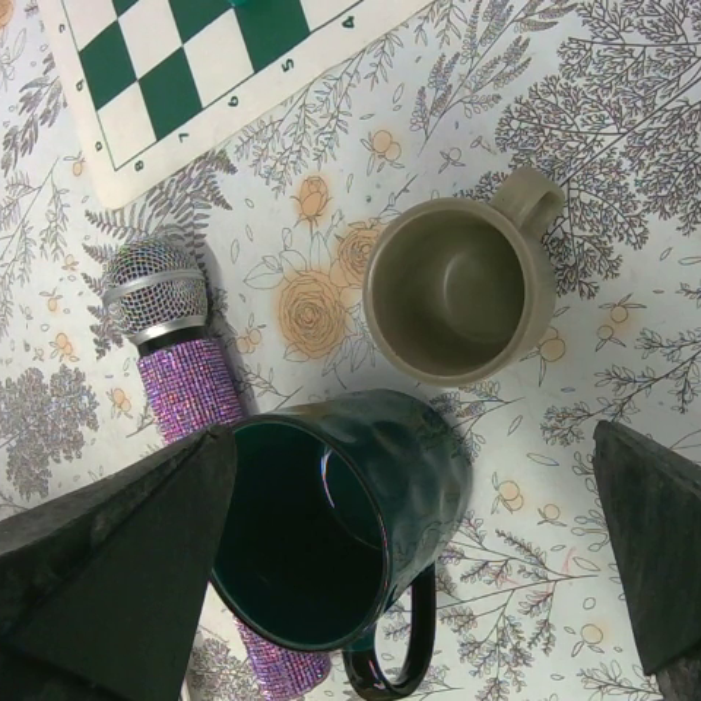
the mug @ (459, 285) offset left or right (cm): right 2
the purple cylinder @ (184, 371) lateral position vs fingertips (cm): left 11
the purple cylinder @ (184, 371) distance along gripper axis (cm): 11
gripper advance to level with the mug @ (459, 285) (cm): 11
